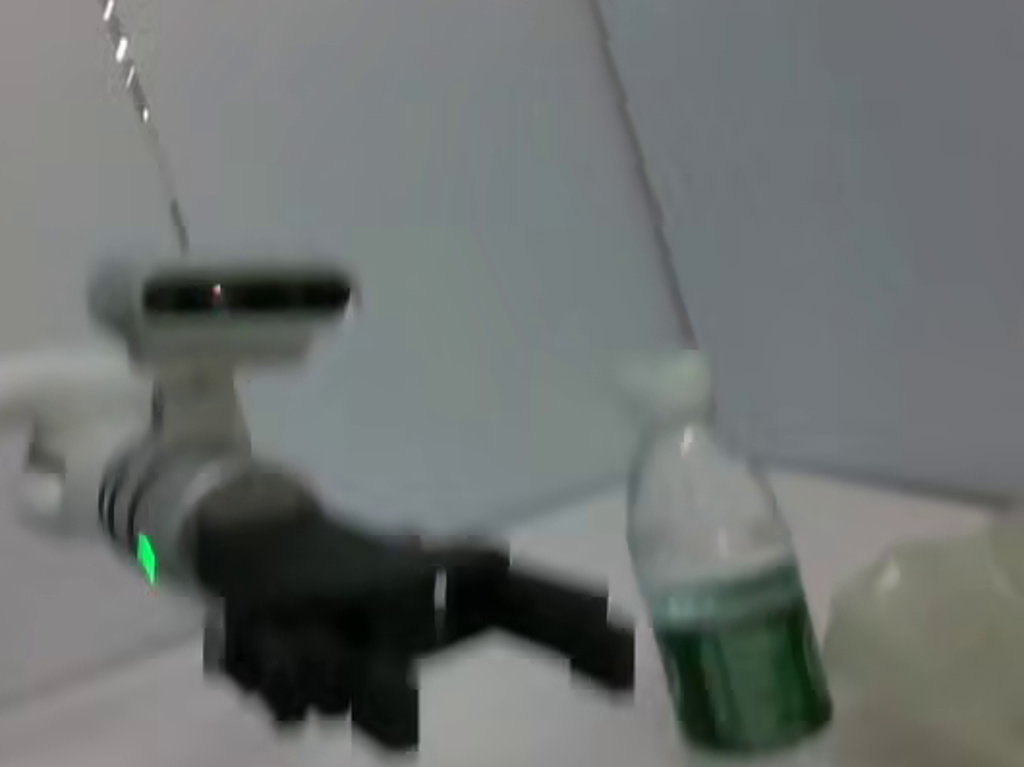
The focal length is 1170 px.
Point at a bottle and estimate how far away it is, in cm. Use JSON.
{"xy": [711, 551], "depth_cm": 42.4}
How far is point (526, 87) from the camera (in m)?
0.893
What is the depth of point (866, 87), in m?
0.681
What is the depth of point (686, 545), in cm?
42.7
